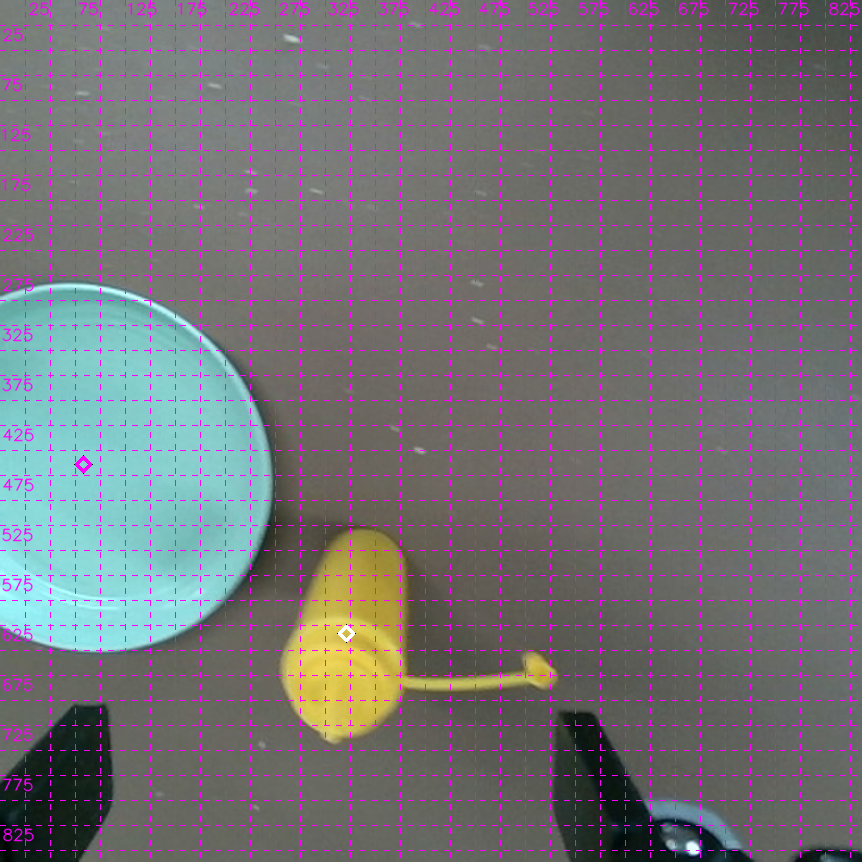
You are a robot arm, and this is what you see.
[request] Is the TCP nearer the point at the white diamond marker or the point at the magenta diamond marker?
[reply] the point at the white diamond marker
